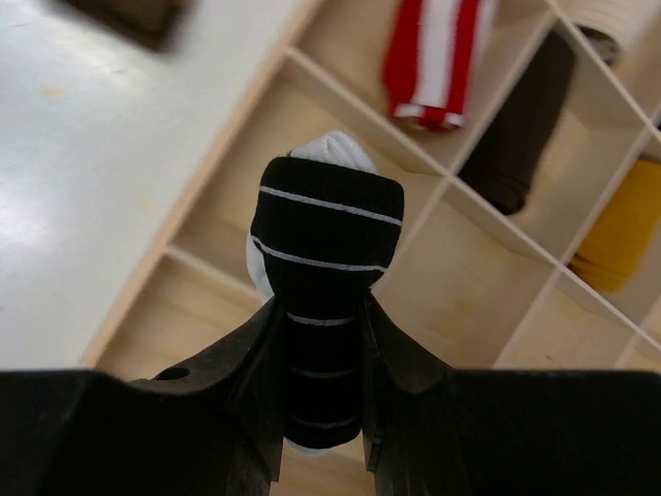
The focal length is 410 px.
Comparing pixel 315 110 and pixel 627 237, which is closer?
pixel 315 110

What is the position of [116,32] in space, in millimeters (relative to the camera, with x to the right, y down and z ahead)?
(-112, -107, 201)

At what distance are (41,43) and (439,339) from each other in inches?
11.74

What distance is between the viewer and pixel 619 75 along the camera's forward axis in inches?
11.30

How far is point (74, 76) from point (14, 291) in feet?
0.386

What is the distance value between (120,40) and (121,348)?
0.167 m

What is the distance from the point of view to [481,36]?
21.1 centimetres

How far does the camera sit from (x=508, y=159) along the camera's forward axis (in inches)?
9.26

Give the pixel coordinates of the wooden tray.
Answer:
(485, 222)

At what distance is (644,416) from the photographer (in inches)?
1.23

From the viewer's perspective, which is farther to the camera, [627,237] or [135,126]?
[627,237]

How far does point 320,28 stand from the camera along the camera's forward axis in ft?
0.751

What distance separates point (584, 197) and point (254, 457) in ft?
0.910

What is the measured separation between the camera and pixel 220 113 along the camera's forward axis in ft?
0.740

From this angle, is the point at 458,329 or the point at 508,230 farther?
the point at 458,329

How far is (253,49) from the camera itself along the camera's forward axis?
0.731 feet

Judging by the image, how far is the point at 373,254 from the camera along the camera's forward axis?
120 millimetres

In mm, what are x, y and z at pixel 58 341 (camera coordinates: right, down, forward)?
(-159, 54, 228)
